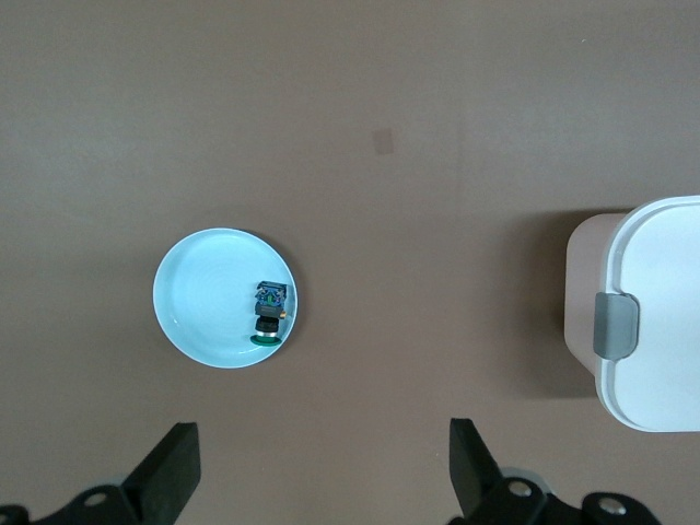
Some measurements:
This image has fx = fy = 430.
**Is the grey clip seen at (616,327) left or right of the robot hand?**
Right.

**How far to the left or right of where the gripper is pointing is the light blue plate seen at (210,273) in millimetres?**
176 mm to the left.

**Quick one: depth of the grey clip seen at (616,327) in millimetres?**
401 mm.

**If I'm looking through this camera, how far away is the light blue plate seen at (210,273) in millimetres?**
551 mm.

